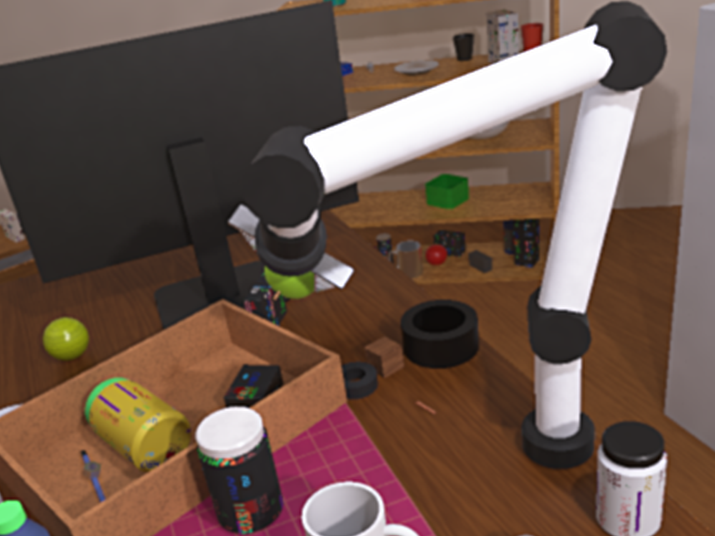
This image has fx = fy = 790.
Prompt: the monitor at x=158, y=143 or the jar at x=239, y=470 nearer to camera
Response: the jar

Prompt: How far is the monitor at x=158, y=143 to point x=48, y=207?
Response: 0.19 m

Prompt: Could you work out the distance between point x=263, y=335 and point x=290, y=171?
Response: 0.55 m

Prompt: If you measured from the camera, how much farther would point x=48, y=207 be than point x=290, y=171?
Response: 0.59 m

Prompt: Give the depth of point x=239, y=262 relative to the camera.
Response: 1.47 m

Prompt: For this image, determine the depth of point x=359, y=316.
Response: 1.24 m

